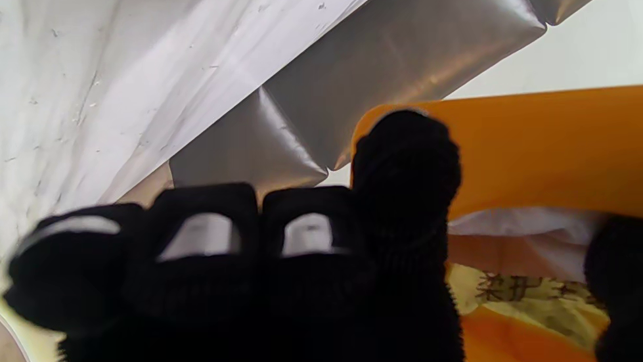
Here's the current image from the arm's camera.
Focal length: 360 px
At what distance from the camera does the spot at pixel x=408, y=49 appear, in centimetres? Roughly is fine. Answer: 54 centimetres, roughly.
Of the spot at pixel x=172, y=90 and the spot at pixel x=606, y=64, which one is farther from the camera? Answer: The spot at pixel x=606, y=64, by depth.
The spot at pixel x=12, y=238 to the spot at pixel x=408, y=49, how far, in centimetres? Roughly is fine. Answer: Approximately 59 centimetres.
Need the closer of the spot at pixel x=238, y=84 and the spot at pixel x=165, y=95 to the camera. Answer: That would be the spot at pixel x=165, y=95.
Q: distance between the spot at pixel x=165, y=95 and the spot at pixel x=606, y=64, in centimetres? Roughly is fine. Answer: They're about 60 centimetres apart.
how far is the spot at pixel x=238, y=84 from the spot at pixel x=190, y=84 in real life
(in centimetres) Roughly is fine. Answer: Roughly 12 centimetres.
